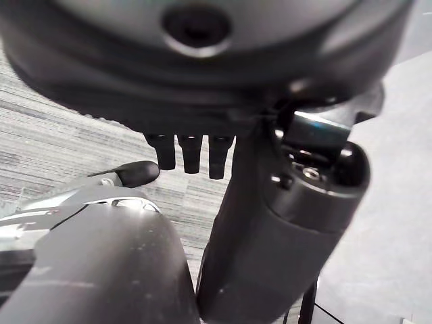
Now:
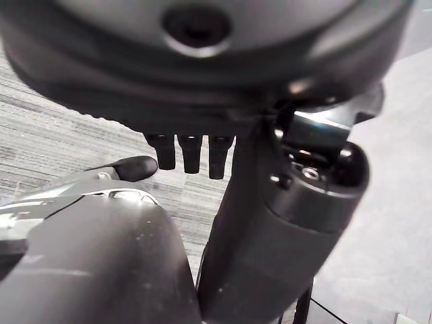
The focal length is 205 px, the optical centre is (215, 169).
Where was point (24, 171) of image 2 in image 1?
[28, 177]
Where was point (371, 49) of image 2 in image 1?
on the gripper
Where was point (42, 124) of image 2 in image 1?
[47, 131]
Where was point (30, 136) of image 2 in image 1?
[35, 143]
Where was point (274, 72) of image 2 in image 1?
on the gripper
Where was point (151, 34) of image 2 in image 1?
on the gripper
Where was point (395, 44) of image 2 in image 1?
on the gripper
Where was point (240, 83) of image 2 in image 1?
on the gripper
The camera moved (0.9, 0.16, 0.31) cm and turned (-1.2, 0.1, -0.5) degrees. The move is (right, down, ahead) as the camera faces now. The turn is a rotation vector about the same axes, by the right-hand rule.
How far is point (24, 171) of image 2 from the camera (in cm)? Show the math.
Same point in image 1: (28, 177)
Lens distortion: small
Without the rotation = (28, 177) rotated by (1.2, -0.1, 0.5) degrees = (27, 171)
Disparity in x = 27 - 24 = 3 px, too small to triangulate
Depth ~ 62.1 cm
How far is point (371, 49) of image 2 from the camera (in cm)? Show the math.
Same point in image 1: it moves with the camera, so can't triangulate
Depth ~ 4.4 cm
